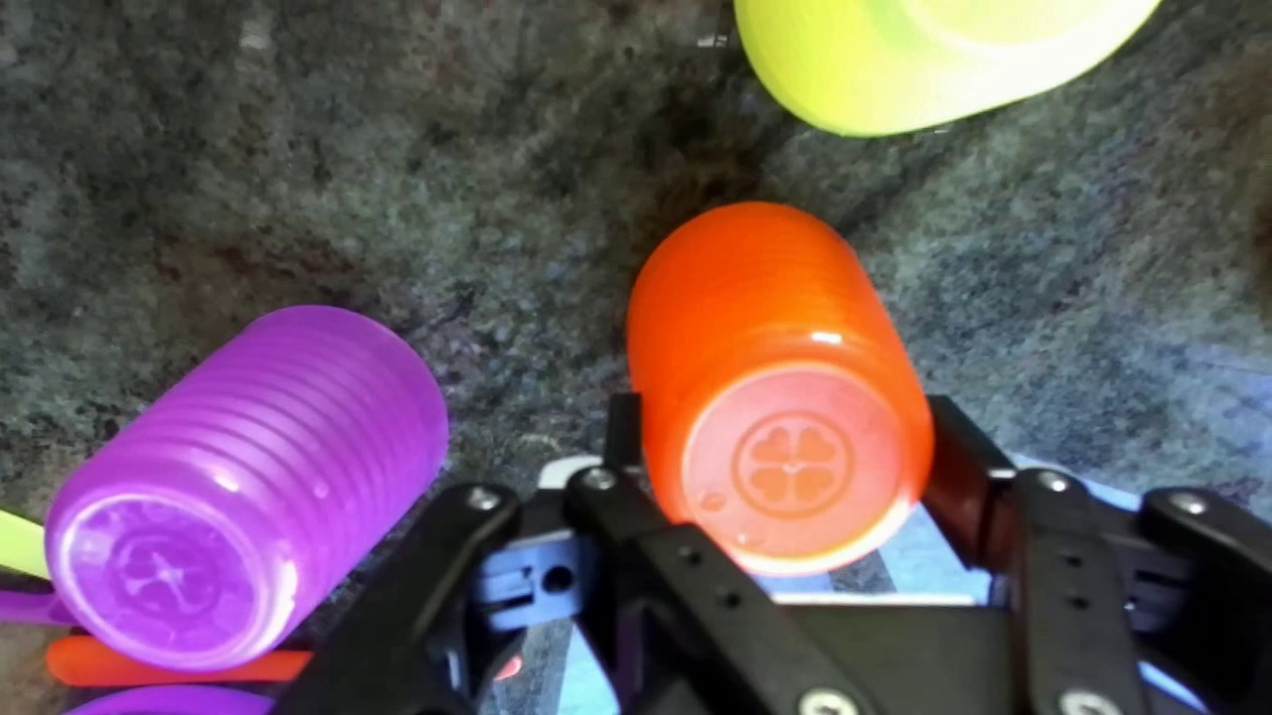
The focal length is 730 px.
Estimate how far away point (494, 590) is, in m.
0.11
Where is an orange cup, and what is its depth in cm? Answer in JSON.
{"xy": [735, 287], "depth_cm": 16.3}
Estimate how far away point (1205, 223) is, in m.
0.21
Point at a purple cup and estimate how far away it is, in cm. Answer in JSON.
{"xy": [277, 437], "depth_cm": 16.9}
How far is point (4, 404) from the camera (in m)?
0.24
